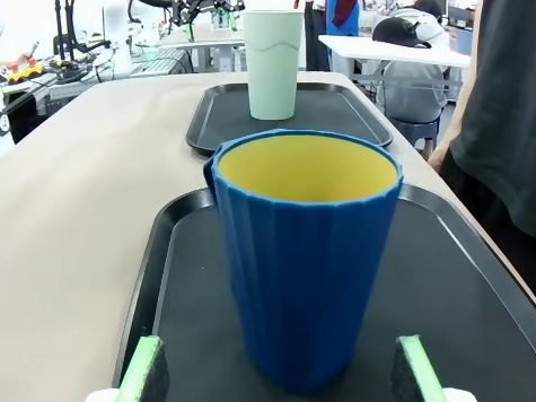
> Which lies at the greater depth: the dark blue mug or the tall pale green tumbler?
the tall pale green tumbler
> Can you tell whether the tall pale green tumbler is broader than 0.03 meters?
yes
